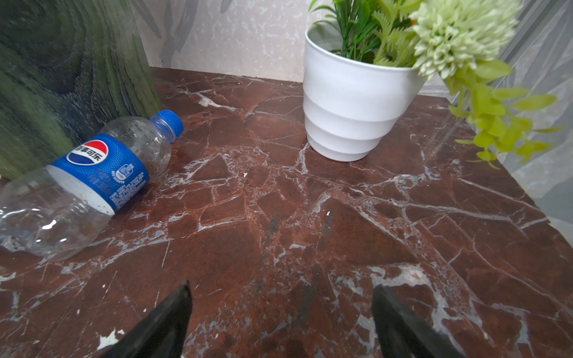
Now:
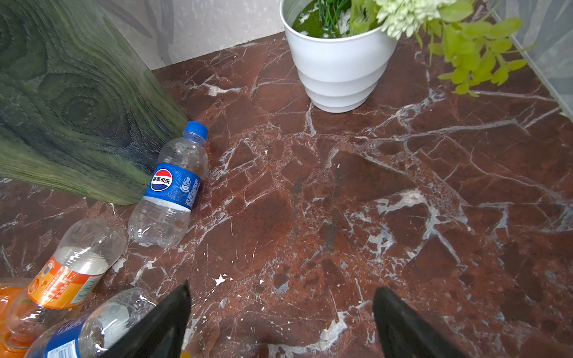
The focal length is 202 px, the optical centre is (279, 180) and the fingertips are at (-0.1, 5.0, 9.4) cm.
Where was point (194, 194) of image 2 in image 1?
[130, 192]
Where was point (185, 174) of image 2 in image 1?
[129, 158]
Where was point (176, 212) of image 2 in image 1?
[90, 208]
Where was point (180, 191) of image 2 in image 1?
[110, 176]
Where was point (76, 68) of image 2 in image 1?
out of view
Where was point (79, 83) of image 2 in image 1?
out of view
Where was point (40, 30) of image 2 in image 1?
out of view
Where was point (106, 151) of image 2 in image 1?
[23, 84]
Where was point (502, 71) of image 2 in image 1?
[526, 147]
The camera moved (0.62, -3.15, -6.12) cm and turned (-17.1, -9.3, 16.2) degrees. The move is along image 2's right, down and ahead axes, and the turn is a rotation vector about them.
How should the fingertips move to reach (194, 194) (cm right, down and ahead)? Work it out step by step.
In image 1: (130, 192)
Lens distortion: small
Corrected for the turn = (130, 192) rotated by (17.1, 9.3, -16.2) degrees = (176, 167)
Parallax in y = 167 - 194 = -27 px
Pixels from centre = 167 - 180 = -13 px
Depth = (focal length * move down - pixels from centre * move ahead) / parallax = (202 * (-3.15) - (-13) * (-6.12)) / (-27) = (-636.3 - 79.56) / (-27) = -715.86 / (-27) = 26.5 cm
Right of the camera: about -11.0 cm
Down from the camera: about 1.8 cm
From the fingertips = (right, down, depth) - fingertips = (-11.0, 1.8, 26.5) - (-0.1, 5.0, 9.4) = (-10.9, -3.2, 17.1) cm
Between the fingers? no
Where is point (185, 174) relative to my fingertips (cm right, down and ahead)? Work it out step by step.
In image 1: (129, 158)
Lens distortion: small
Corrected for the turn = (129, 158) rotated by (17.1, 9.3, -16.2) degrees = (161, 137)
Parallax in y = 137 - 174 = -37 px
Pixels from centre = 137 - 180 = -43 px
Depth = (focal length * move down - pixels from centre * move ahead) / parallax = (202 * (-3.15) - (-43) * (-6.12)) / (-37) = (-636.3 - 263.16) / (-37) = -899.46 / (-37) = 24.3 cm
Right of the camera = (x - centre x) * depth / focal length = (185 - 279) * 24.3 / 202 = -11.3 cm
Down from the camera = (y - centre y) * depth / focal length = (174 - 180) * 24.3 / 202 = -0.7 cm
From the fingertips = (right, down, depth) - fingertips = (-11.3, -0.7, 24.3) - (-0.1, 5.0, 9.4) = (-11.2, -5.7, 14.9) cm
Between the fingers? no
